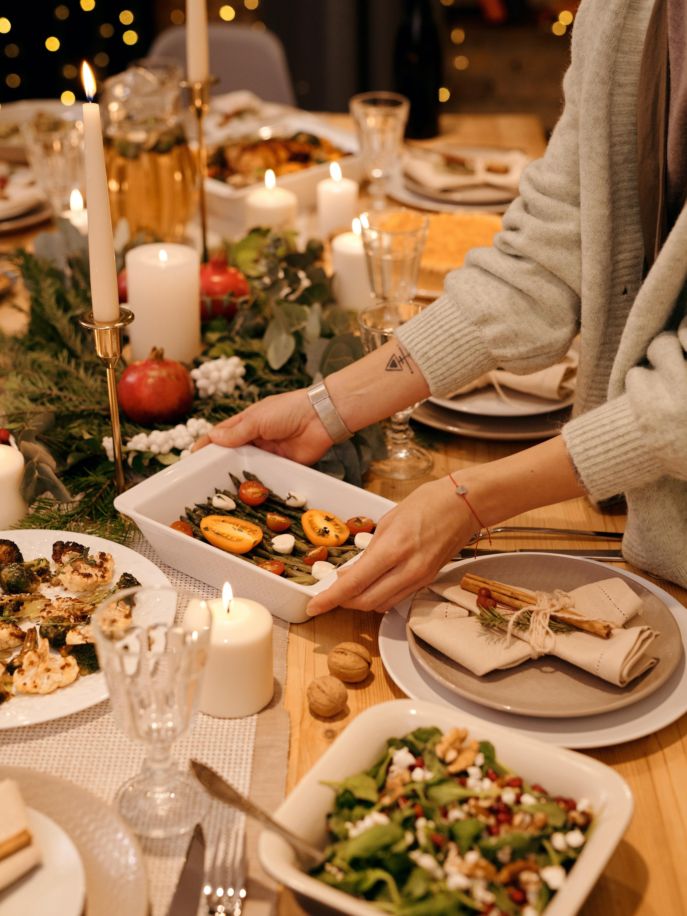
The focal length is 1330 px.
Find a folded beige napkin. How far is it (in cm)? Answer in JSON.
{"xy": [565, 646], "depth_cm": 98.7}
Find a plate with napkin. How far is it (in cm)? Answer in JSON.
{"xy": [562, 656], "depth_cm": 98.4}
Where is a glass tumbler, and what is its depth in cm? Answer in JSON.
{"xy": [155, 696], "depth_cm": 86.9}
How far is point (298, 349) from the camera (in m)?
1.386
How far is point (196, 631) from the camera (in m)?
0.874
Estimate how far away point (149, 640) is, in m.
0.887
